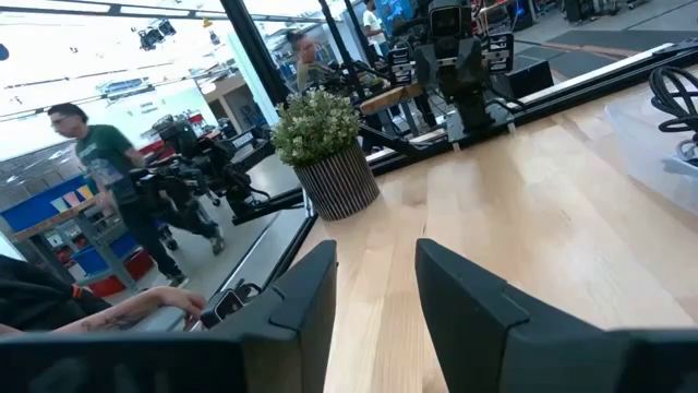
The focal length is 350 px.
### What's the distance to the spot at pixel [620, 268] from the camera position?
0.281 metres

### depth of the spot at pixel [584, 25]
4.607 metres

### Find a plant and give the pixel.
[322, 147]

